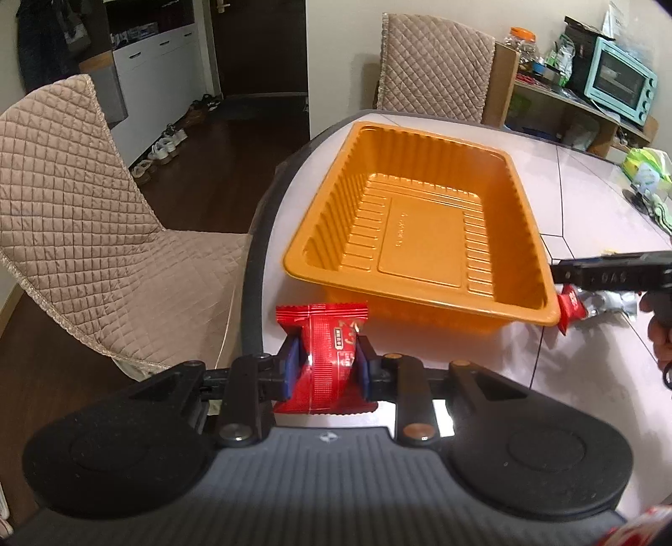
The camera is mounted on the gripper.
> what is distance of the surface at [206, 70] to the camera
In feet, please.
7.9
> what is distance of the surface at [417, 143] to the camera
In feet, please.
1.2
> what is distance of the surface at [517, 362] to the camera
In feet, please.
0.8
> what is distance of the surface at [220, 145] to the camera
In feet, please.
6.7
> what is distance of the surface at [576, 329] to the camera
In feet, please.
0.8
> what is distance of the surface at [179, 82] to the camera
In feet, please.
6.8
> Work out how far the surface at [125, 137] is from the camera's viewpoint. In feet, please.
5.3
